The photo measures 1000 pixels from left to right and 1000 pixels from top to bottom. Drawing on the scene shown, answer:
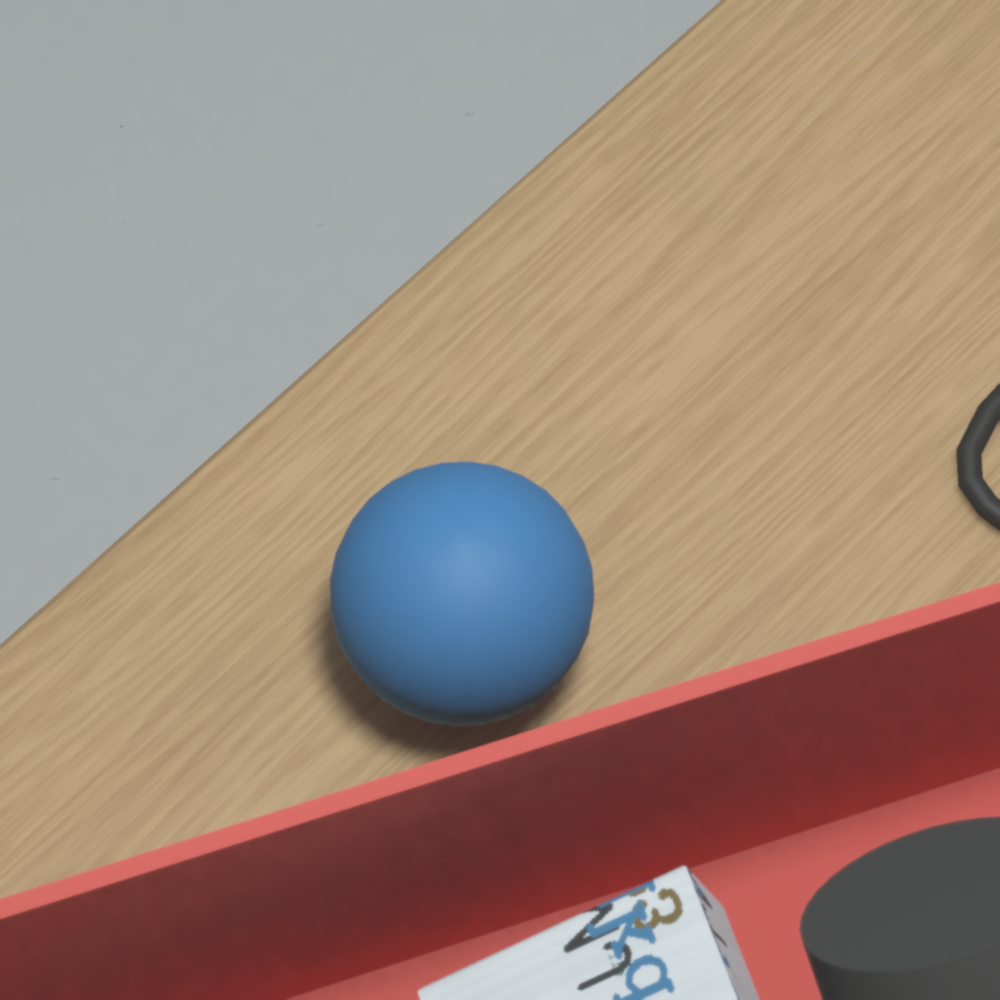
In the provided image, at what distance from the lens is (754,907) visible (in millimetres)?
959

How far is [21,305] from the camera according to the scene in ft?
6.159

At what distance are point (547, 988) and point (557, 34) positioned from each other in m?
1.153

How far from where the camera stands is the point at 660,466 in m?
1.015

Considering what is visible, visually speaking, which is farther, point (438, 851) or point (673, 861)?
point (673, 861)

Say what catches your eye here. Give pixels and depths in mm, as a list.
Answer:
- ball (462,593): 929 mm

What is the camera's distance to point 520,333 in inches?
40.61

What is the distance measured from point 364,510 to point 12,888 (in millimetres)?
131

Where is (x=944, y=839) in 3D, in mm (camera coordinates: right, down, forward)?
(94, 72, 804)

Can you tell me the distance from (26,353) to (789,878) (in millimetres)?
968

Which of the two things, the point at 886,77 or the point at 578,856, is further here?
the point at 886,77

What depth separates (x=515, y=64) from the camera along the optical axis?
1.938 meters

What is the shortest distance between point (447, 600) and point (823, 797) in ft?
0.353

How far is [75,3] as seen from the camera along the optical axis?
1952 mm

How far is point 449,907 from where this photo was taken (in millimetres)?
928

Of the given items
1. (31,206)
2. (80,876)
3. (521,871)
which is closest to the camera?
(80,876)

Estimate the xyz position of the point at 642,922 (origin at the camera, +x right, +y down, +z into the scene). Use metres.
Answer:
(0.032, 0.094, 0.845)

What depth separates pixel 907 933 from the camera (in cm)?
77.2
